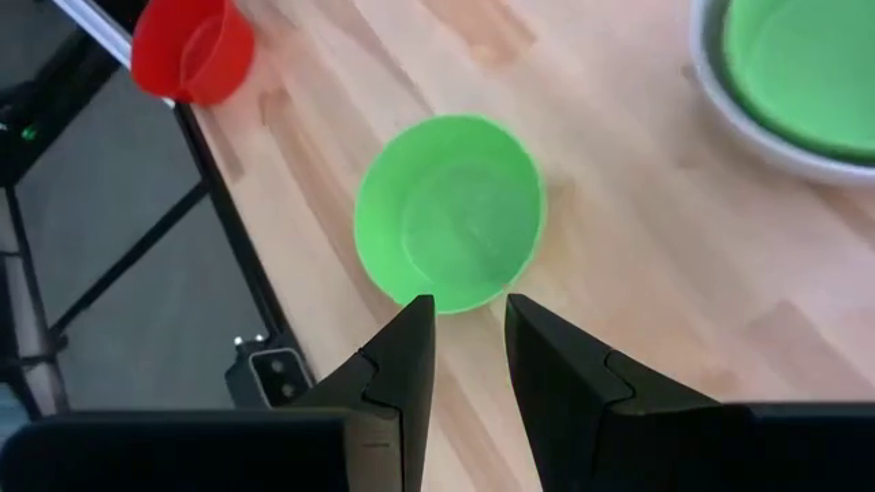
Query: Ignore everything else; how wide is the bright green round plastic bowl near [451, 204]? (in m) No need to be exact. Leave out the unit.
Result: 0.12
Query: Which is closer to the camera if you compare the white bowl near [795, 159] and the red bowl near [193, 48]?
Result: white bowl
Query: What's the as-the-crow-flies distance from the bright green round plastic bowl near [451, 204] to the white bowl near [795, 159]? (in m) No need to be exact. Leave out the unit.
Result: 0.19
